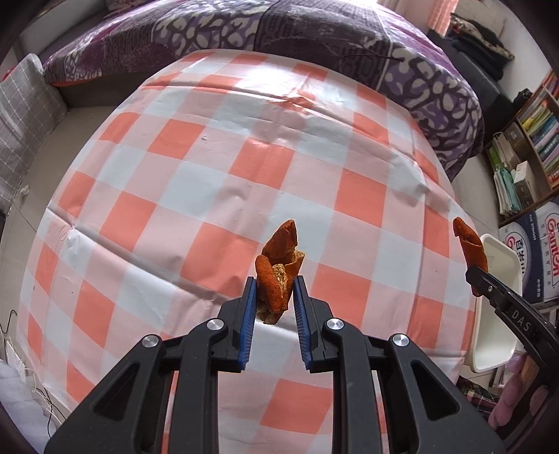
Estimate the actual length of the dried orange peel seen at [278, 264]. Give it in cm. Approximately 5.8 centimetres.
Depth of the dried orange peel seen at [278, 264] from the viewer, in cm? I'd say 11.7 centimetres.
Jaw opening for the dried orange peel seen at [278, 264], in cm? Looks like 2.3 centimetres.
